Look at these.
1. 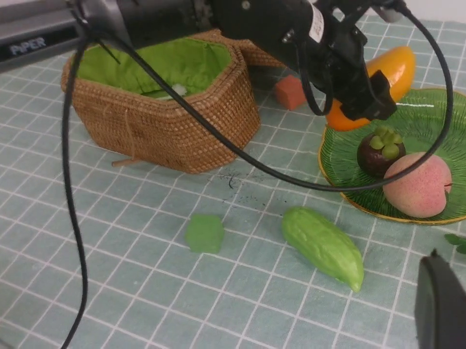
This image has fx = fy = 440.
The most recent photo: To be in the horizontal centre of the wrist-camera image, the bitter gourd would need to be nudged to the left.
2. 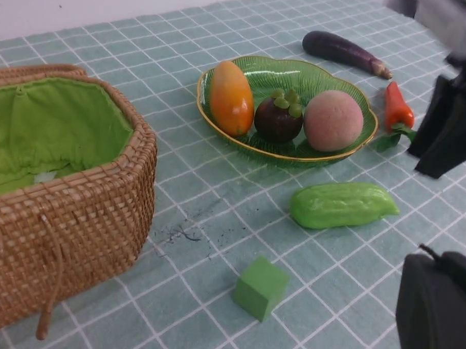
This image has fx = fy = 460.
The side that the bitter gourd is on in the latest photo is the right.
